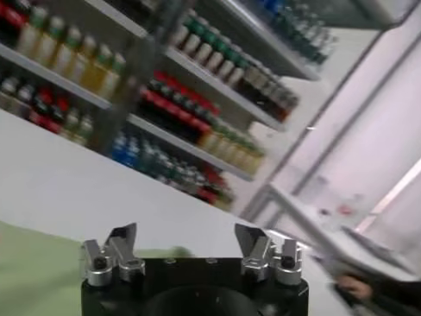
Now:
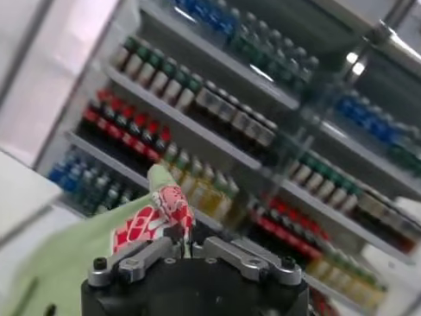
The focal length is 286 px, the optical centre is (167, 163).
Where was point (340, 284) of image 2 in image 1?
[226, 154]
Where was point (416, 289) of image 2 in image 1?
[283, 151]
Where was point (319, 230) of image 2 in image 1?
[209, 106]
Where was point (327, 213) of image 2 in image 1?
[215, 86]
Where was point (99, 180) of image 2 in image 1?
out of view
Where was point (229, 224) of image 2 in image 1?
[118, 101]
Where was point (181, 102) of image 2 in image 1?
out of view
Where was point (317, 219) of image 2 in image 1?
[210, 99]
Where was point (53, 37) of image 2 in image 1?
out of view
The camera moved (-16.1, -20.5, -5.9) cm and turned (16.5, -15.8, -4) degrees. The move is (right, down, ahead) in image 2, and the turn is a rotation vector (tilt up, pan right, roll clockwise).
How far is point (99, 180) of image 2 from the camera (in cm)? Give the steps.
Same point in image 1: out of view, so can't triangulate
Depth by eye ≈ 143.9 cm
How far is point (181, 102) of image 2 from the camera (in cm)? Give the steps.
Same point in image 1: out of view, so can't triangulate
Depth by eye ≈ 140.2 cm
